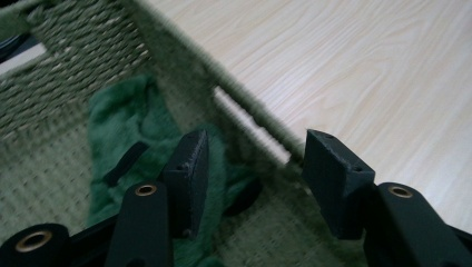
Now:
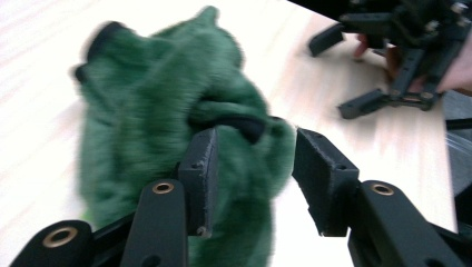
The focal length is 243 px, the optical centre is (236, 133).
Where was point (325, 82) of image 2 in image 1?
out of view
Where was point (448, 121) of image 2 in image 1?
out of view
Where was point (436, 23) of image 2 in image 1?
out of view
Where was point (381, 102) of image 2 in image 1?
out of view
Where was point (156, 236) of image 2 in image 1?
on the gripper
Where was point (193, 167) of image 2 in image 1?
on the gripper
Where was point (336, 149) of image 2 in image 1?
on the gripper
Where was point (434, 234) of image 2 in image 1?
on the gripper
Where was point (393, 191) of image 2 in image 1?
on the gripper
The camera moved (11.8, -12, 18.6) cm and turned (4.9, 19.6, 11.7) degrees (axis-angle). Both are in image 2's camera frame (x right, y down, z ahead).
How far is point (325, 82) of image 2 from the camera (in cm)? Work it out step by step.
In image 1: out of view, so can't triangulate
Depth: about 27.1 cm
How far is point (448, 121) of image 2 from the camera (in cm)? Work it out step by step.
In image 1: out of view, so can't triangulate
Depth: about 118.8 cm
